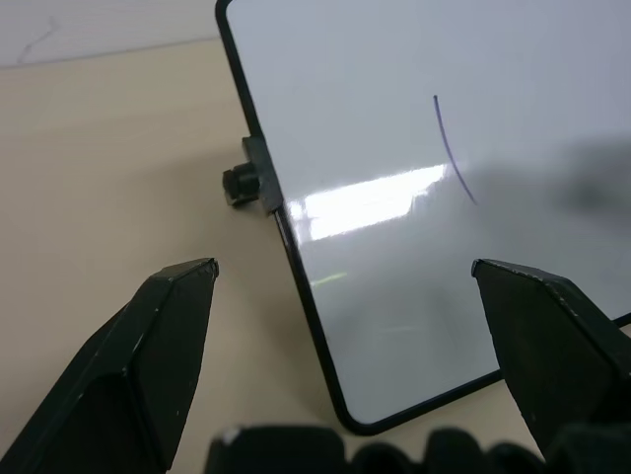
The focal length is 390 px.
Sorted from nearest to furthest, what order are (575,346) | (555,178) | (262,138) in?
(575,346), (262,138), (555,178)

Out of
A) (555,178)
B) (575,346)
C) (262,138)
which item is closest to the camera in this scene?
(575,346)

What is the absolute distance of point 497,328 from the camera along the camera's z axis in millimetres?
93

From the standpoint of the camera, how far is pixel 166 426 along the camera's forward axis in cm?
6.9

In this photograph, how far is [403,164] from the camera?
175 mm

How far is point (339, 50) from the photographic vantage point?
0.577 ft

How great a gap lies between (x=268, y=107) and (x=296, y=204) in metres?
0.044

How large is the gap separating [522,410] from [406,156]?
120 mm

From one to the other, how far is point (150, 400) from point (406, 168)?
14.3 centimetres

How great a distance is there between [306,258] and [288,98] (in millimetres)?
70

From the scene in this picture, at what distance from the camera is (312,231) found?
0.163m

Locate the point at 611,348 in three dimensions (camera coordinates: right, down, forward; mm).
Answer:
(48, 18, 62)

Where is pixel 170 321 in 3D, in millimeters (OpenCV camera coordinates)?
(-27, 15, 72)

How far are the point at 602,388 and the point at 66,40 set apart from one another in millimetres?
369

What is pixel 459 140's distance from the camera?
7.20 inches

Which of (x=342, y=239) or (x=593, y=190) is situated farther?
(x=593, y=190)

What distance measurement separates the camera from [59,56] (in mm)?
287

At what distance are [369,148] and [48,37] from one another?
10.78 inches

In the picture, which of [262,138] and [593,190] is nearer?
[262,138]

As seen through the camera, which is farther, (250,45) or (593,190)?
(593,190)

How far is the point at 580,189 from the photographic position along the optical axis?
19.3 cm

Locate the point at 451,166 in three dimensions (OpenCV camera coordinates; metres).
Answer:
(0.063, -0.034, 0.180)

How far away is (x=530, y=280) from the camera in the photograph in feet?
0.261
